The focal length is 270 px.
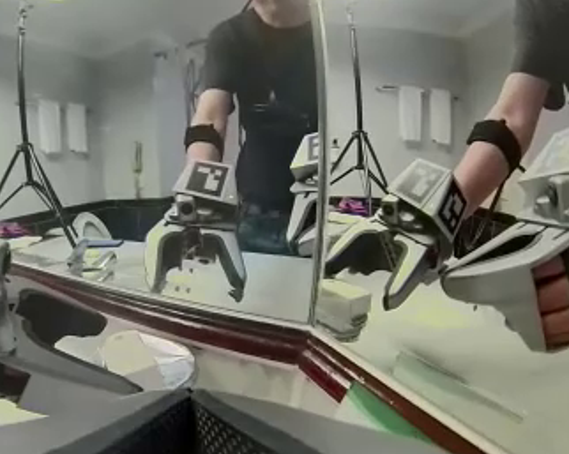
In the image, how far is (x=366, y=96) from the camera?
185.6 centimetres

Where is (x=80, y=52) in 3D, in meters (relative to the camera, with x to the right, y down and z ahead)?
(-1.409, -1.403, 1.434)

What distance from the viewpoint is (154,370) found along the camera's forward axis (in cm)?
18.7

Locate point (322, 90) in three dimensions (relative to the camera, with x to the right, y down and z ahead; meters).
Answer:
(0.029, -0.090, 0.176)

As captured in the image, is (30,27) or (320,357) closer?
(320,357)

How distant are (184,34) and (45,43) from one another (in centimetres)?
99.5

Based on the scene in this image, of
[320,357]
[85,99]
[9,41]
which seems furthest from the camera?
[85,99]

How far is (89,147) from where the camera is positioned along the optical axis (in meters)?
1.629

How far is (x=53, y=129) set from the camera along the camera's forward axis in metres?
1.295

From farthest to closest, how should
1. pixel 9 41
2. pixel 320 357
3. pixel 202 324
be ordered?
1. pixel 9 41
2. pixel 202 324
3. pixel 320 357

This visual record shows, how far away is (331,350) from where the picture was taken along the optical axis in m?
0.187

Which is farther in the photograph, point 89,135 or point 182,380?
point 89,135

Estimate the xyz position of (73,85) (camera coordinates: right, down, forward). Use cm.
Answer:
(-144.6, -111.1, 143.0)

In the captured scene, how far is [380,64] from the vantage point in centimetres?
181.0

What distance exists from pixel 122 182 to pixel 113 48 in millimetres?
1090

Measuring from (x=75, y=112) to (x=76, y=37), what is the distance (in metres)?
0.578

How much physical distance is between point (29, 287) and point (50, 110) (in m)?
1.918

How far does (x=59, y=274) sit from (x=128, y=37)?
2.176 meters

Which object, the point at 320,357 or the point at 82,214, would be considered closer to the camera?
the point at 320,357

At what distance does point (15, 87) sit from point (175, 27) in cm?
117.4

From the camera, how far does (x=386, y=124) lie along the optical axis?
188.2 cm

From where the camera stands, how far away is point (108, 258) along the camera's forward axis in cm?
48.9

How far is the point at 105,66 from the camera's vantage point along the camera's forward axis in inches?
63.37
